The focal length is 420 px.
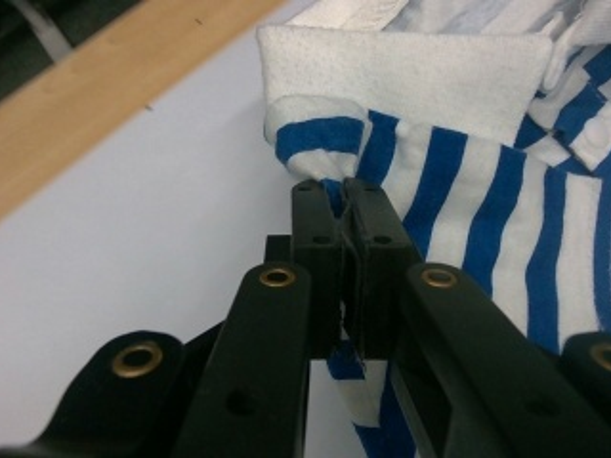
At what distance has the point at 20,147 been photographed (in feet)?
0.741

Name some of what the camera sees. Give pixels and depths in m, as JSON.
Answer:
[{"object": "collar", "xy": [407, 73], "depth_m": 0.103}]

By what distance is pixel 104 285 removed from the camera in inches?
6.31

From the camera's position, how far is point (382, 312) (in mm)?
80

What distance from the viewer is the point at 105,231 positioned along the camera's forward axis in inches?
6.71

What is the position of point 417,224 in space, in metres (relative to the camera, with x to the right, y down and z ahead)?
(0.028, -0.001, 0.104)

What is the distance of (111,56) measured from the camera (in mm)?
244

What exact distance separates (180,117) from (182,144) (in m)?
0.016

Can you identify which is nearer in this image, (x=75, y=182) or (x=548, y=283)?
(x=548, y=283)

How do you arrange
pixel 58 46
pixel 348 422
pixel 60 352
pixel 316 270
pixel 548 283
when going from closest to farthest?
pixel 316 270
pixel 548 283
pixel 348 422
pixel 60 352
pixel 58 46

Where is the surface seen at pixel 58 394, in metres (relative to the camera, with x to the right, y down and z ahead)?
(-0.088, 0.059, 0.146)

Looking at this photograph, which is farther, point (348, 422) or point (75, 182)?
point (75, 182)

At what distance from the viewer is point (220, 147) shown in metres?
0.178

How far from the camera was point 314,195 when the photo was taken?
0.318 feet

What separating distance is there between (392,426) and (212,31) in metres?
0.227

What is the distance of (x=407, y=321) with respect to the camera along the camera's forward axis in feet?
0.236

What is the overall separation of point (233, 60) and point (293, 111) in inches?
4.70

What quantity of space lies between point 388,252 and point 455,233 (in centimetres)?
3.4
